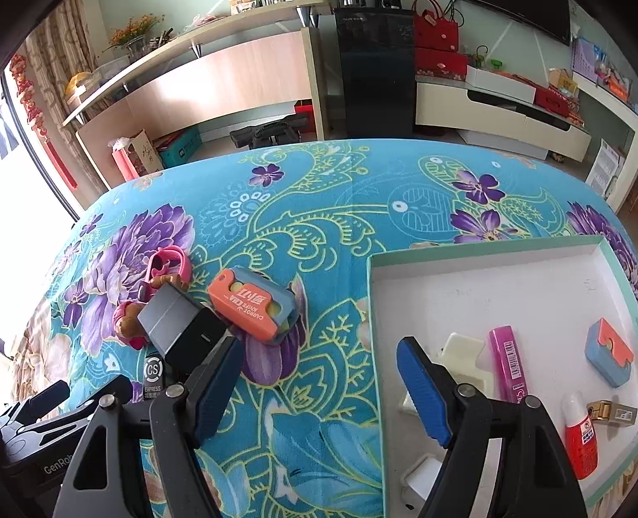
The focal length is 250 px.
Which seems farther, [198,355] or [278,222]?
[278,222]

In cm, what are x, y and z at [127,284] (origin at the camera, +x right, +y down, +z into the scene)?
(-21.3, 2.4, 22.0)

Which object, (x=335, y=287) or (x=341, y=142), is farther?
(x=341, y=142)

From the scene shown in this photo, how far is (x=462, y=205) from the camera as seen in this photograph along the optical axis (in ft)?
0.725

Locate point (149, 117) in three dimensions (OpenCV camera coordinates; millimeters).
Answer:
(-1053, -913, 1125)

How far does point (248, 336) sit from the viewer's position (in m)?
0.176

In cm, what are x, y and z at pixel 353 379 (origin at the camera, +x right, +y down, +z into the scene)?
(2.2, 7.5, 14.5)

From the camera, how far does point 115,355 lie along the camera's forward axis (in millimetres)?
167

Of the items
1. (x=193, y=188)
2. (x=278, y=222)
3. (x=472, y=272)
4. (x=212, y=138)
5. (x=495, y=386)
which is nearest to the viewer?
(x=495, y=386)

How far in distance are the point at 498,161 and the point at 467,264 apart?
0.684 ft

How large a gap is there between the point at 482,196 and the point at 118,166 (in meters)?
1.593

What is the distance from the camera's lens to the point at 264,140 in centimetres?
96.0

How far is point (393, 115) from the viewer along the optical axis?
99.9 cm

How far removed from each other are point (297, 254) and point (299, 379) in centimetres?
10.4

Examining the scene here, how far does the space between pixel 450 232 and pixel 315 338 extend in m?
0.149

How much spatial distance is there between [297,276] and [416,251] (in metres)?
0.094

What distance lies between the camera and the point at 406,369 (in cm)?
9.7

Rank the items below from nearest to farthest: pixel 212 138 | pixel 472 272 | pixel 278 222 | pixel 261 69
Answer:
1. pixel 472 272
2. pixel 278 222
3. pixel 261 69
4. pixel 212 138

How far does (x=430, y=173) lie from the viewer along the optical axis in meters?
0.253

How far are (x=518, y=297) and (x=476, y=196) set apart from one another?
12.1cm

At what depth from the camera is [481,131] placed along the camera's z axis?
97.5cm

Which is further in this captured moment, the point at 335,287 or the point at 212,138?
the point at 212,138

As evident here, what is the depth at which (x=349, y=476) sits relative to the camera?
0.104 metres
